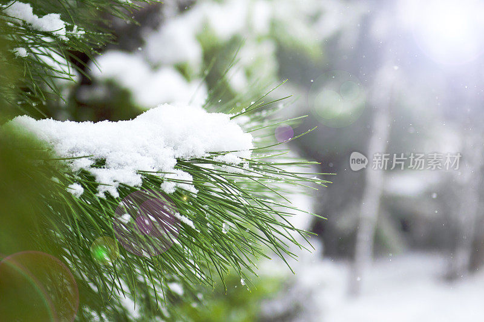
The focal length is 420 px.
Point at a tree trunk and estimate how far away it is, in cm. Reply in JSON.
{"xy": [372, 180], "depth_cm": 350.3}
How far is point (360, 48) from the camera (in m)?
3.567
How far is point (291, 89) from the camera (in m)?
3.495
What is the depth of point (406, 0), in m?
3.451
